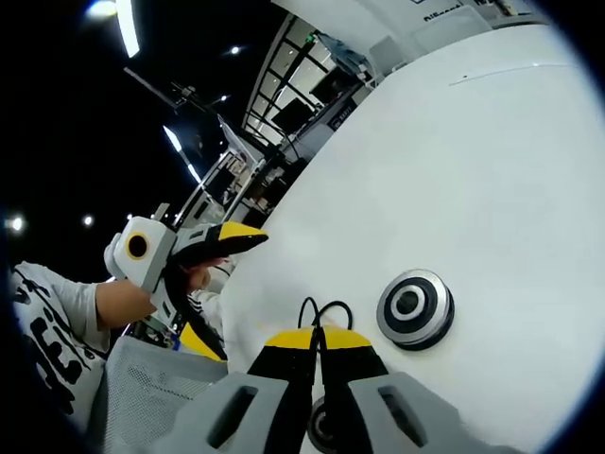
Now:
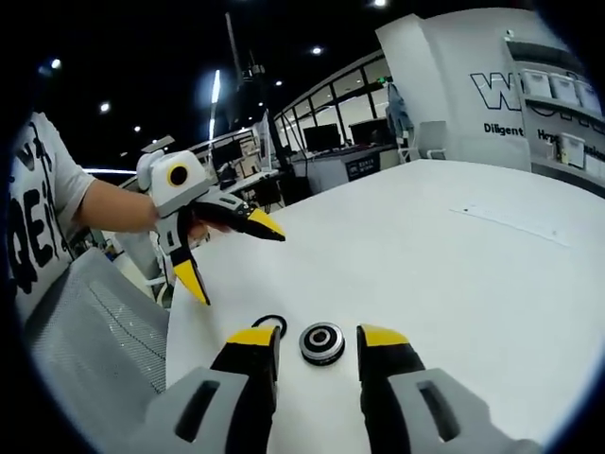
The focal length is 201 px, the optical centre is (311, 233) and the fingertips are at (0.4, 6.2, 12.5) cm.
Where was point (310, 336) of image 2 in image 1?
[389, 307]
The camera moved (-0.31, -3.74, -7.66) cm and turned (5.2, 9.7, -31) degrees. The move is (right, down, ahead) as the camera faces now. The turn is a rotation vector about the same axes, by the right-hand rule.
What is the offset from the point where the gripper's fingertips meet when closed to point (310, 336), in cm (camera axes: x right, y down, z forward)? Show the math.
Same point in image 1: (389, 307)
Lens distortion: too large to triangulate
Estimated depth ≈ 17.3 cm
Right of the camera ≈ -0.1 cm
Down from the camera ≈ 9.7 cm
From the fingertips = (right, down, depth) - fingertips = (-0.1, 9.7, 17.3) - (0.4, 6.2, 12.5) = (-0.5, 3.5, 4.8) cm
Between the fingers? no
